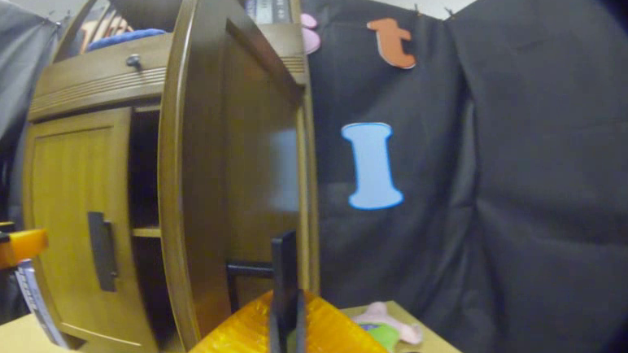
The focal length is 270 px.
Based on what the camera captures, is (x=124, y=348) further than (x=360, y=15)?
No

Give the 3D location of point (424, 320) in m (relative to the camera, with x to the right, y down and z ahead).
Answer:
(0.461, 0.639, 0.826)

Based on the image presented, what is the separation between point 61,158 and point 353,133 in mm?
766

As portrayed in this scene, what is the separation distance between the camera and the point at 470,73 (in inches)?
36.24

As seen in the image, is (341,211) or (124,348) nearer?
(124,348)

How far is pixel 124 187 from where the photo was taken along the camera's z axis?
1.038ft

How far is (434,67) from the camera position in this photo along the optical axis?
0.939 m

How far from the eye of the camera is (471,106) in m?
0.917

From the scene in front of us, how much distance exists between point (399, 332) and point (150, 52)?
778mm

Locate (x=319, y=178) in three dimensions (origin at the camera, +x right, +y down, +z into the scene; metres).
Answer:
(0.016, 0.007, 0.768)

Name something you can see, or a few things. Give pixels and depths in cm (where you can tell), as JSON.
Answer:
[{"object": "soft toy", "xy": [388, 324], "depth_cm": 46.4}, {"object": "open door", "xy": [218, 161]}]

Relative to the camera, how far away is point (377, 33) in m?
0.899

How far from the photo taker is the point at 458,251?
0.857 metres

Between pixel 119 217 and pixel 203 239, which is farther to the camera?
pixel 119 217

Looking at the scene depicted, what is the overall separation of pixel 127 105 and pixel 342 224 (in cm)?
65.3

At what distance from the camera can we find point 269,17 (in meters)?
0.495

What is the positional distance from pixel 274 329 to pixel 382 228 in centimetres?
74.5

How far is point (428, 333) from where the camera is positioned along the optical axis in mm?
496
